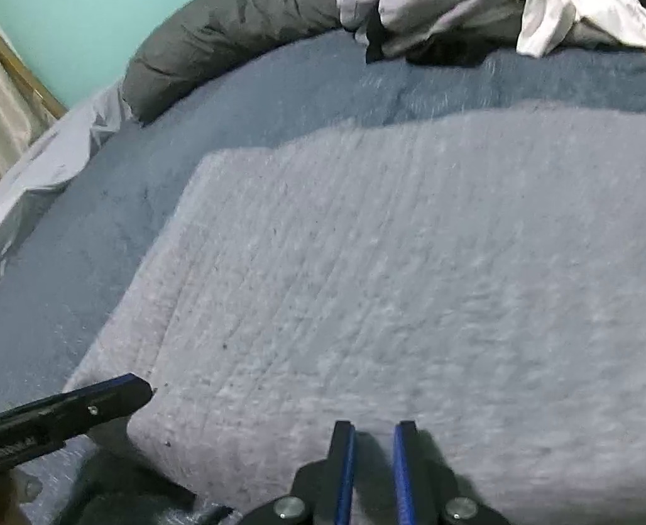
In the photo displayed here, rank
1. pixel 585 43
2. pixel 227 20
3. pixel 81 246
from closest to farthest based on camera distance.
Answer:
pixel 585 43 < pixel 81 246 < pixel 227 20

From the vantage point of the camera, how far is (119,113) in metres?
1.11

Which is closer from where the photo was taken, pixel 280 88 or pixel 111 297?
pixel 111 297

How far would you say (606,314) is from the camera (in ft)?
0.39

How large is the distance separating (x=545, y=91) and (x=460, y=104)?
0.274ft

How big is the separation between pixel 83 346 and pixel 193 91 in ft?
2.43

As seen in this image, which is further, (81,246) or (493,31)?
(81,246)

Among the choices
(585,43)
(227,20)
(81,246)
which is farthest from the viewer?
(227,20)

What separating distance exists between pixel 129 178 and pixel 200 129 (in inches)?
6.03

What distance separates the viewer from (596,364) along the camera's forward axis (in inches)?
4.23

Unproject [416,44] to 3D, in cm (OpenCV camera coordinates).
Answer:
(10.6, -28.3, 42.6)

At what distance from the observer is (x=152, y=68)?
0.80 m

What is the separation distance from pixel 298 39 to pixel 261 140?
0.46 m

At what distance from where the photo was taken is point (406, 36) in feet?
1.42

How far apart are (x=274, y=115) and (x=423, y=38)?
0.21m

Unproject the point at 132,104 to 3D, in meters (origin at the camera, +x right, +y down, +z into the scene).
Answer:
(-0.493, -0.422, 0.848)

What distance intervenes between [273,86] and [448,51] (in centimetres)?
29.2

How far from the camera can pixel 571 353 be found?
4.53 inches

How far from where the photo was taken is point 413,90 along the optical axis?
1.233 ft

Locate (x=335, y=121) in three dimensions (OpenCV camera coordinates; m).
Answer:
(0.009, -0.147, 0.383)

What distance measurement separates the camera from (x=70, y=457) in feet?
0.72

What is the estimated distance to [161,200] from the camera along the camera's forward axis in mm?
462
